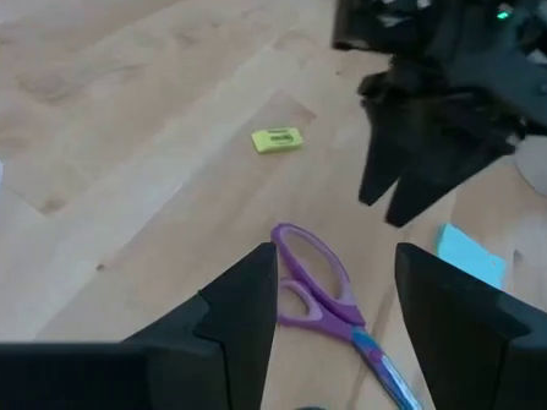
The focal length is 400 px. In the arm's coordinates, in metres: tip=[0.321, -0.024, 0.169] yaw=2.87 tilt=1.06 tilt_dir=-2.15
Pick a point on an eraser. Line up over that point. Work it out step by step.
Eraser: pixel (273, 140)
Spot straight below the gripper: (177, 379)
Offset right in the picture: about 0.046 m
Offset up in the picture: about 0.206 m
Picture right, in the arm's axes = (cos(yaw), sin(yaw)) = (cos(2.87), sin(2.87)) = (-0.963, 0.268)
Picture up, in the arm's axes = (-sin(yaw), cos(yaw)) = (-0.268, -0.963)
Move = offset right * picture right + offset up * picture up = 0.046 * (-0.963, 0.268) + 0.206 * (-0.268, -0.963) = (-0.100, -0.186) m
Target = tip + move = (0.321, -0.024) + (-0.100, -0.186) = (0.221, -0.210) m
Length of the move = sqrt((-0.100)^2 + (-0.186)^2) = 0.211 m
Lined up to begin with (within 0.02 m)? 0.211 >= 0.02, so no
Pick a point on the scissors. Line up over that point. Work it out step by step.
Scissors: pixel (333, 318)
Spot straight below the gripper: (177, 379)
Offset right in the picture: about 0.104 m
Offset up in the picture: about 0.050 m
Picture right, in the arm's axes = (cos(yaw), sin(yaw)) = (cos(2.87), sin(2.87)) = (-0.963, 0.268)
Picture up, in the arm's axes = (-sin(yaw), cos(yaw)) = (-0.268, -0.963)
Move = offset right * picture right + offset up * picture up = 0.104 * (-0.963, 0.268) + 0.050 * (-0.268, -0.963) = (-0.114, -0.020) m
Target = tip + move = (0.321, -0.024) + (-0.114, -0.020) = (0.207, -0.044) m
Length of the move = sqrt((-0.114)^2 + (-0.020)^2) = 0.116 m
Lined up to begin with (within 0.02 m)? 0.116 >= 0.02, so no
